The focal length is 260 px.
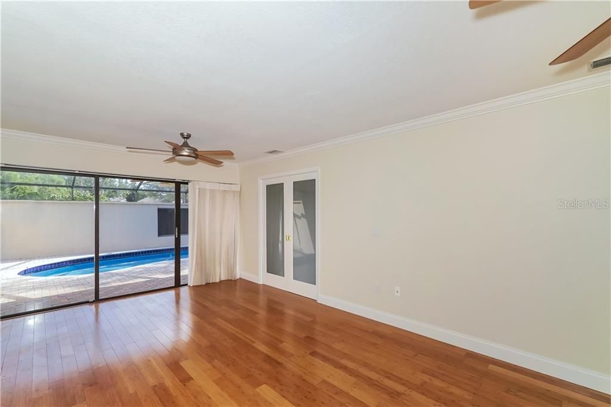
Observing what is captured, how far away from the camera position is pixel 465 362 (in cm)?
262

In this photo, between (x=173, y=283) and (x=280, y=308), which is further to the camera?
(x=173, y=283)

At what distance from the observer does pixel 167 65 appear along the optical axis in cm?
202

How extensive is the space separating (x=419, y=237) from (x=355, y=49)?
236cm

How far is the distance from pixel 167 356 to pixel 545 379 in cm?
366

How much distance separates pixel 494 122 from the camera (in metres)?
2.74

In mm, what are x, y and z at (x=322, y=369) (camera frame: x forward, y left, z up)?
(2506, -165, -1618)

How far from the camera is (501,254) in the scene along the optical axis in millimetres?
2689

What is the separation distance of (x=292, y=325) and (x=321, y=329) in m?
0.41

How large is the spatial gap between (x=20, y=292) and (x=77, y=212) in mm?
1512

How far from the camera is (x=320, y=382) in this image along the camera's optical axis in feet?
7.62

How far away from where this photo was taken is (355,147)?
3986mm

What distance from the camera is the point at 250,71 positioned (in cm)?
212

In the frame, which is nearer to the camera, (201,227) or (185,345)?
(185,345)

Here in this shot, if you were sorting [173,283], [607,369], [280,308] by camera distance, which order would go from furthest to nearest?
[173,283] → [280,308] → [607,369]

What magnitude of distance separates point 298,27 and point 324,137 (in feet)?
8.14

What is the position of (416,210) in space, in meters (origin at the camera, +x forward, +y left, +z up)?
(3.30, -1.42, -0.09)

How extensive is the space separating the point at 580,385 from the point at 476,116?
2677 millimetres

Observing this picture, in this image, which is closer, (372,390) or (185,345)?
(372,390)

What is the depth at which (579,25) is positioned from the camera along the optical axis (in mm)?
1623

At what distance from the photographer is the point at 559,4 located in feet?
4.74

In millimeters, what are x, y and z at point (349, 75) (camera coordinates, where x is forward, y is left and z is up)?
(2193, -378, 1086)

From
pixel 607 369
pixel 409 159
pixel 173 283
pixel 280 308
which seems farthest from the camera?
pixel 173 283
